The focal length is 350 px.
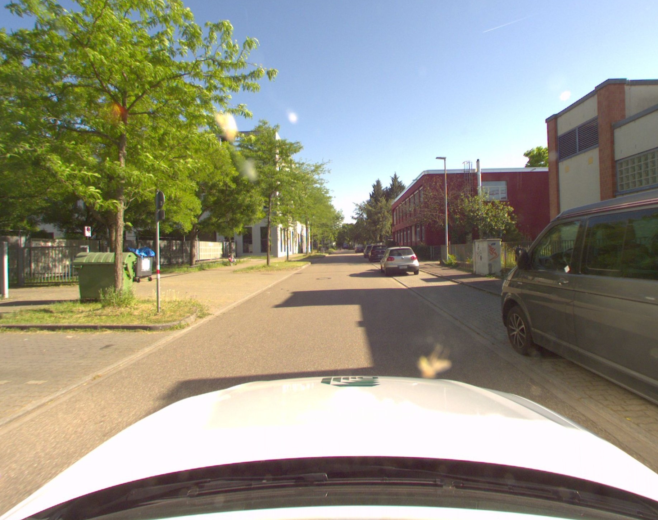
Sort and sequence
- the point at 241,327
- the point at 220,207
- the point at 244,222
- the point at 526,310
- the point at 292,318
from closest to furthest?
the point at 526,310
the point at 241,327
the point at 292,318
the point at 220,207
the point at 244,222

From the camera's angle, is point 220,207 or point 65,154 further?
point 220,207

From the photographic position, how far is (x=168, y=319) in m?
7.54

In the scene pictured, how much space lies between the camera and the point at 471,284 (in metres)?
12.3

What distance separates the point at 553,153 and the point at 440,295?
7827 millimetres

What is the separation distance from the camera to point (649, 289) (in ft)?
8.53

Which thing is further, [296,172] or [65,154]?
[296,172]

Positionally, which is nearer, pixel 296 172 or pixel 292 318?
pixel 292 318

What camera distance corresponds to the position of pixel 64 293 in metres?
12.4

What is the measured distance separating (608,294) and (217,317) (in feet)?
24.5

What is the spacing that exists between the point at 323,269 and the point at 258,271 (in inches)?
171

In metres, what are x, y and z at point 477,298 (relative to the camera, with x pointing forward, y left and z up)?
(9.74, -4.22, -1.06)

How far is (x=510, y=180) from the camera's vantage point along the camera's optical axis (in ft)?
110

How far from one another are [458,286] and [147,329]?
9747 millimetres

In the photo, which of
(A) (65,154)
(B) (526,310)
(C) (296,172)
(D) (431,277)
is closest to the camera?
(B) (526,310)

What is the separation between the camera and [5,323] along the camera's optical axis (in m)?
7.40

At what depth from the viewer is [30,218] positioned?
23.7 metres

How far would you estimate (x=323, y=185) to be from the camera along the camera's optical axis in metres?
56.1

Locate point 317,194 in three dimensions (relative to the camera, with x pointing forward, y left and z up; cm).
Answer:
(4798, 148, 890)

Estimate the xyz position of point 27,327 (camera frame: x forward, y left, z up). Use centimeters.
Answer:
(717, 588, -128)

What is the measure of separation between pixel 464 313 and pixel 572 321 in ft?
14.2

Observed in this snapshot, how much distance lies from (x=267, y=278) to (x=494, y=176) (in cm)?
2660

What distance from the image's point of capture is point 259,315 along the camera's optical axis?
27.4 feet
